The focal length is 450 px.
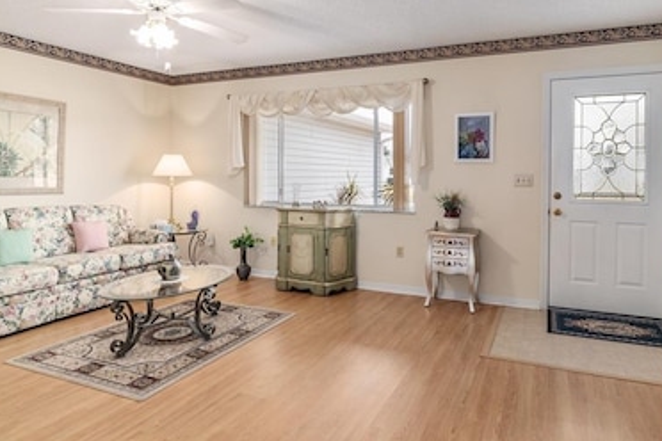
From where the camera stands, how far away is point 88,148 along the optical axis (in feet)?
16.8

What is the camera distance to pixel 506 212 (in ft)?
13.9

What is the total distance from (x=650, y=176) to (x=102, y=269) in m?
4.90

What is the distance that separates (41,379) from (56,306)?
3.79 feet

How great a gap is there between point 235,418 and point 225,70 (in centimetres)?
426

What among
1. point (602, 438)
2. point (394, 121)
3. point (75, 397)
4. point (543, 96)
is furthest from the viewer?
point (394, 121)

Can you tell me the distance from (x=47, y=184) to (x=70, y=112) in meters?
0.78

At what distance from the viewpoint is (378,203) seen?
16.4 ft

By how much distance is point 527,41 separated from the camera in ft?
13.0

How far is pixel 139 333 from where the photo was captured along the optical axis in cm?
340

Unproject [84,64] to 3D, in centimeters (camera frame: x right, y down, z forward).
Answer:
(-262, -170, 496)

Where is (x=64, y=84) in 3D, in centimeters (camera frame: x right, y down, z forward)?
(-273, -144, 483)

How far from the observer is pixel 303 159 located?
5.53m

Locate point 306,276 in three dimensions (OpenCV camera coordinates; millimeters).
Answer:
(-220, 552, 4834)

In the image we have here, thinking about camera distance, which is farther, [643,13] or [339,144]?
[339,144]

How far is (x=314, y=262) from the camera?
478cm

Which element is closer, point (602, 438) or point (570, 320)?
point (602, 438)

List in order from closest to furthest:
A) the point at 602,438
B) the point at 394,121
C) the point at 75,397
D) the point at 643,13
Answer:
the point at 602,438 → the point at 75,397 → the point at 643,13 → the point at 394,121

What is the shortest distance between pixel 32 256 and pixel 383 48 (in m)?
3.73

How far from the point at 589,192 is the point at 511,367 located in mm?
1902

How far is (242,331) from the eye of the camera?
3688 mm

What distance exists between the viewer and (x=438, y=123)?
4.46 meters

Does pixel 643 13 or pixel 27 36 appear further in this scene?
pixel 27 36
